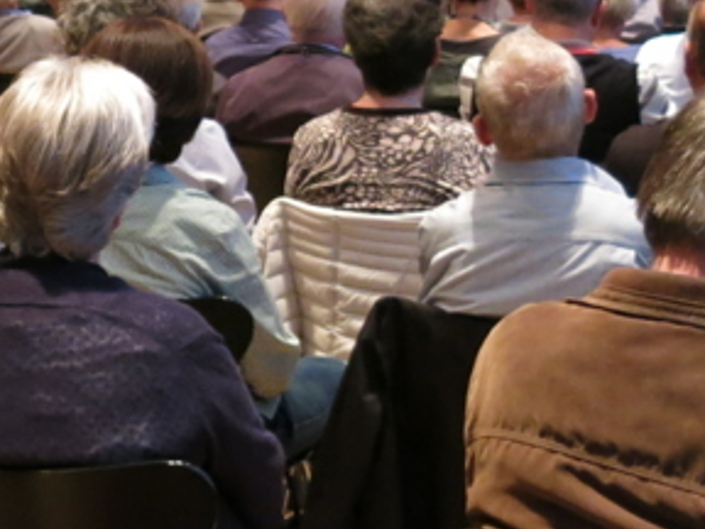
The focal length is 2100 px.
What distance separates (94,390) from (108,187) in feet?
1.21

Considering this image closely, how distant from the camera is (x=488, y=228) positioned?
12.1ft

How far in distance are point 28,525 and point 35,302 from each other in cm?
30

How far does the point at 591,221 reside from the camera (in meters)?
3.68

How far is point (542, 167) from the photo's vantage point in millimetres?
3707

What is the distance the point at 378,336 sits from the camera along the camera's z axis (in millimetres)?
3490

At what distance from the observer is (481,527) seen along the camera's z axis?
262 cm

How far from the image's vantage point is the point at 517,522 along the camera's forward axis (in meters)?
2.55

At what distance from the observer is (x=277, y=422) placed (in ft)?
13.3

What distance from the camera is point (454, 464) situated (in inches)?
140

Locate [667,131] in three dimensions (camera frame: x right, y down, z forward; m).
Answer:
(0.39, -0.17, 2.72)

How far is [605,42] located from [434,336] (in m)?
3.65

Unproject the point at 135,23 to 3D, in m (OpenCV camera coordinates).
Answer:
(-0.46, -0.51, 4.42)

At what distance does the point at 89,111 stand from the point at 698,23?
2.20 meters

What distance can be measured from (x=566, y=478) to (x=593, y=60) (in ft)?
11.3

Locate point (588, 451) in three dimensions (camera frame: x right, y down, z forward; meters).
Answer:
(0.27, 0.21, 2.48)

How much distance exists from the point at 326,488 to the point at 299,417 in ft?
1.72

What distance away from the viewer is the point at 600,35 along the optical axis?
7.57m
